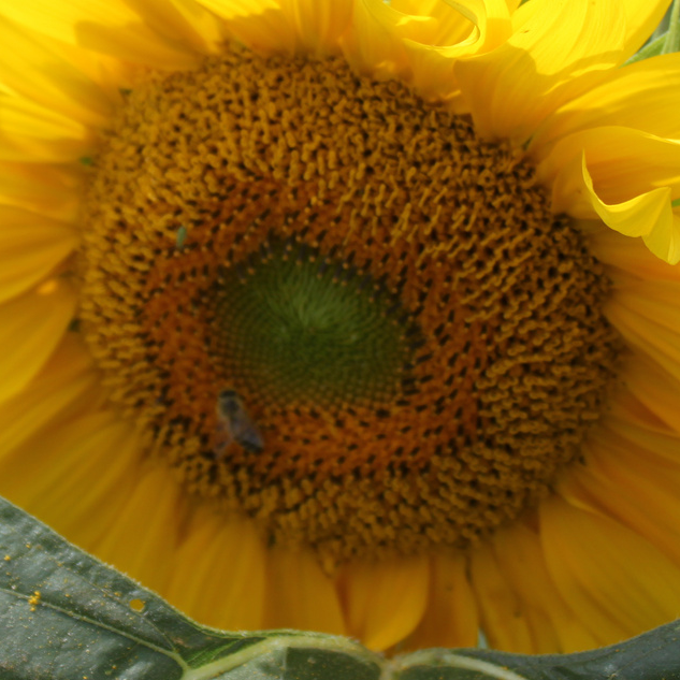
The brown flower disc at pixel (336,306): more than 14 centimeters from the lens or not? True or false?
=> True
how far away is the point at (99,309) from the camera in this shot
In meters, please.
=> It's roughly 0.368 meters from the lens.
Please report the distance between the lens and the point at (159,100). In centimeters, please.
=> 35.6 centimeters or so.
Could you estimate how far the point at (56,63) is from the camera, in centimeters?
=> About 35.7 centimeters.
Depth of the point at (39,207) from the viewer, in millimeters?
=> The depth is 372 millimeters.
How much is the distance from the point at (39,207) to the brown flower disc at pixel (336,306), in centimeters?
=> Around 6.5 centimeters, point to point.
